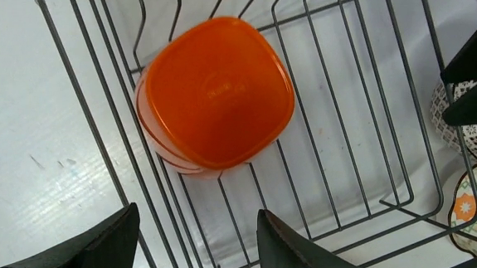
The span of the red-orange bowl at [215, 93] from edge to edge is 9.4 centimetres.
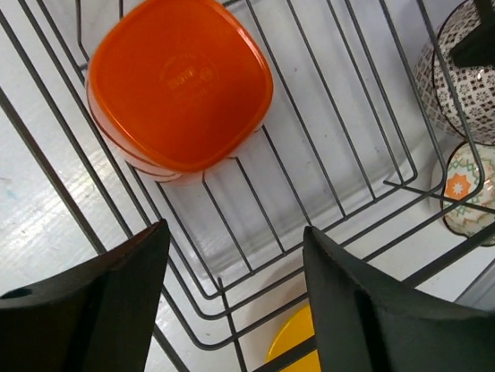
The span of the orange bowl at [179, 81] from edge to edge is 9.1 centimetres.
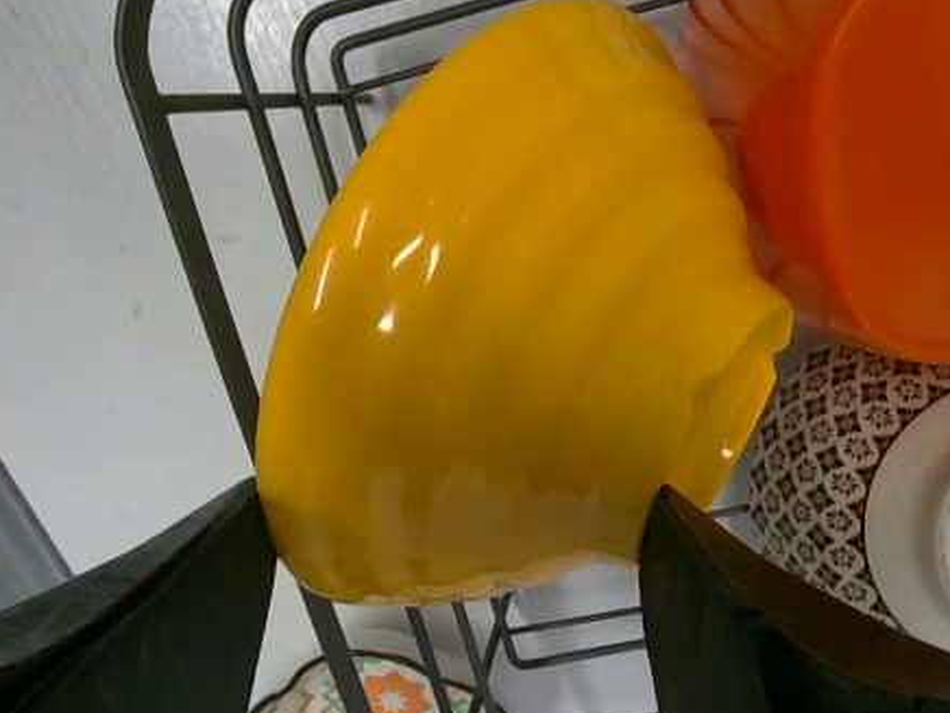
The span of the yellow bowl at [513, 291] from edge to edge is 8.8 centimetres.
